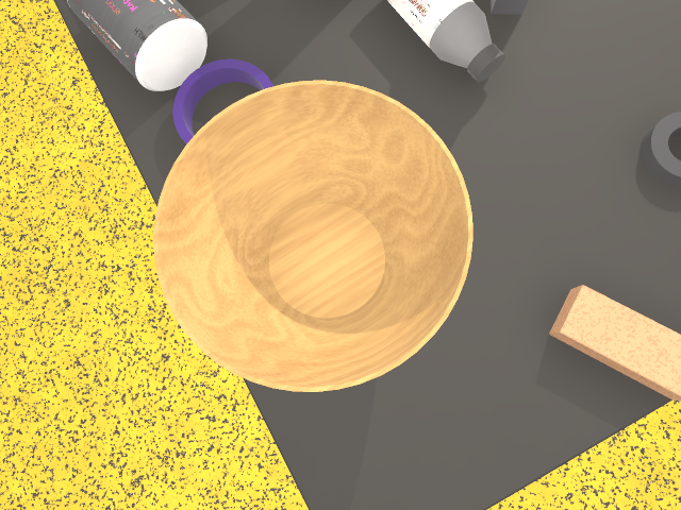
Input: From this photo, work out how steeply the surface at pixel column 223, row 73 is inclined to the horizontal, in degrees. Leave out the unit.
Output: 89
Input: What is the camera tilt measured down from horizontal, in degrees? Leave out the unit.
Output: 78
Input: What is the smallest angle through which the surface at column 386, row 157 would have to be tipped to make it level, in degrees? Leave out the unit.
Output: 65
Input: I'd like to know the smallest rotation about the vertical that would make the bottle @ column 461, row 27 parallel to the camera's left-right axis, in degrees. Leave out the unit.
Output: 54
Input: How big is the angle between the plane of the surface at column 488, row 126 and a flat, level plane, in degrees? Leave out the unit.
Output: 0
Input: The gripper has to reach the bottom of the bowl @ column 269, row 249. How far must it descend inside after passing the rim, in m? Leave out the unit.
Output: 0.11
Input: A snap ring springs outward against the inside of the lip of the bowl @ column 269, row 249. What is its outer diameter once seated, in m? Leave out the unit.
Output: 0.20
